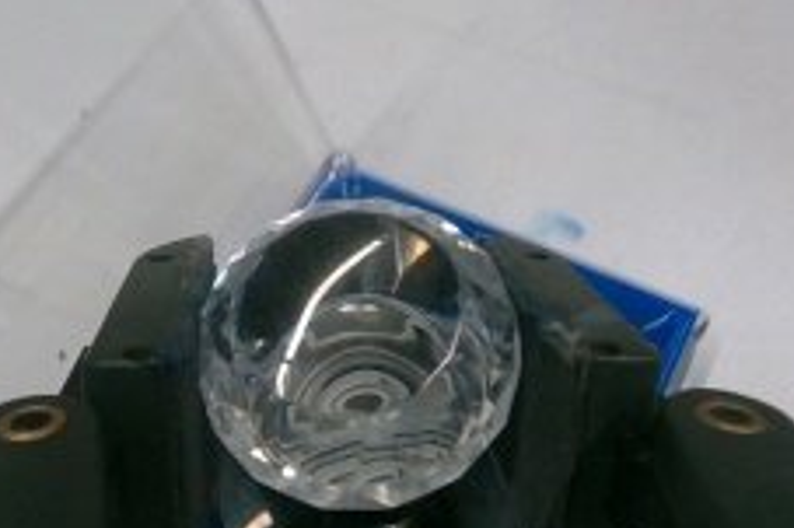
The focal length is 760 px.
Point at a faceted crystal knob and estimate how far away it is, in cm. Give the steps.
Location: (358, 316)
Opposite edges: (358, 201), (358, 508)
Apparent span = 508 - 201 = 307 px
Real span ≈ 4.1 cm
Distance = focal length × real span / apparent span = 760 × 4.1 / 307 = 10.1 cm
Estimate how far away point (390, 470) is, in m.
0.091
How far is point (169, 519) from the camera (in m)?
0.086
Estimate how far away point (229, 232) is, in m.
0.185
